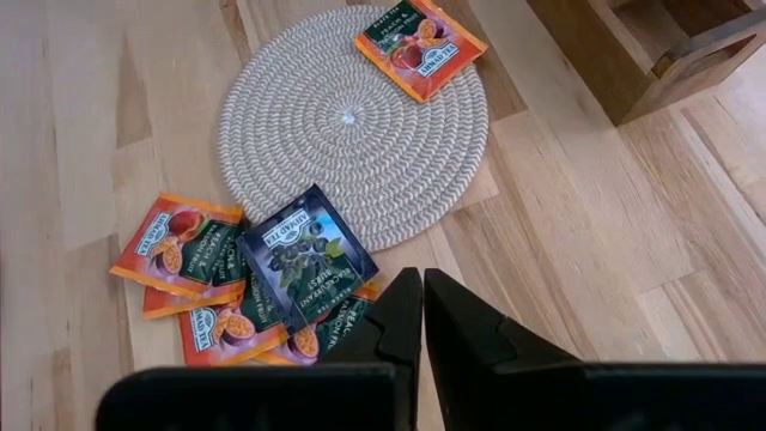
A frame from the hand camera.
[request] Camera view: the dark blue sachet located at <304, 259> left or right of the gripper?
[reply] left
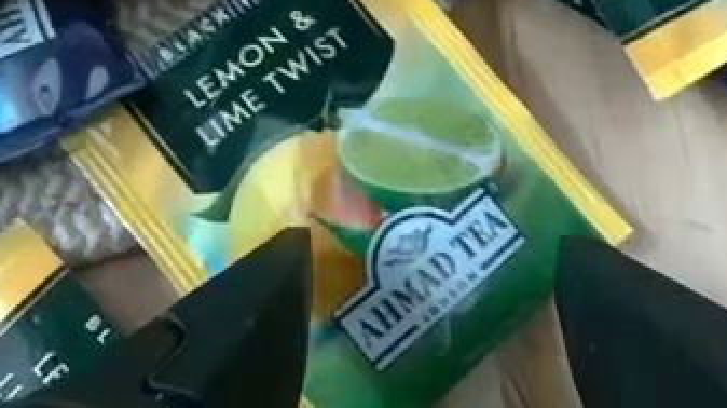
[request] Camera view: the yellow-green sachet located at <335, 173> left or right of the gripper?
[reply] left
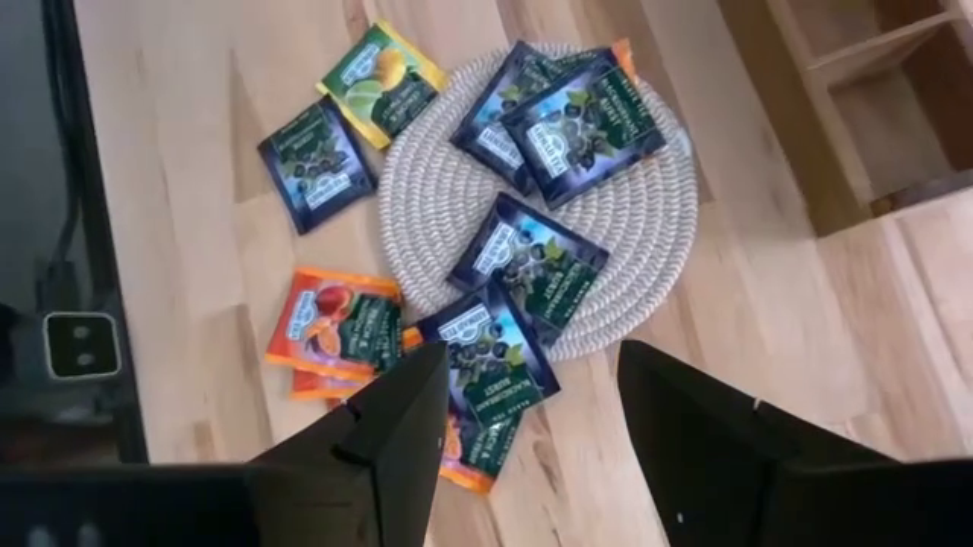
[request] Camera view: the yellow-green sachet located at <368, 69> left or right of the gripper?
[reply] left
